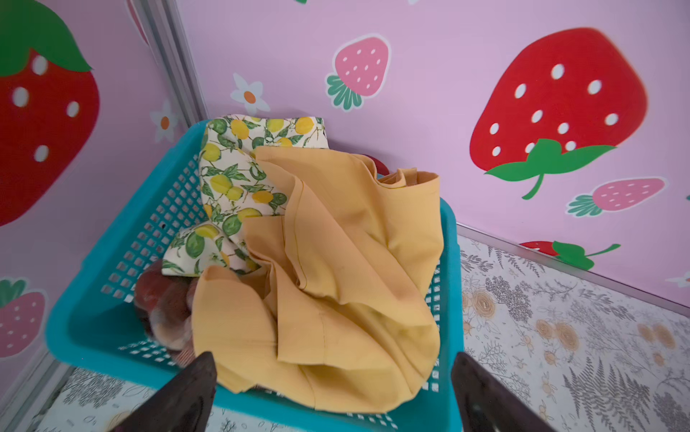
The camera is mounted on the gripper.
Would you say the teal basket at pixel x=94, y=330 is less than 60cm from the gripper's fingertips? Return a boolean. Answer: true
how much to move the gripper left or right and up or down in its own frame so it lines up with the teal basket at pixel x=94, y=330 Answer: 20.2cm to the left, 7.7cm down
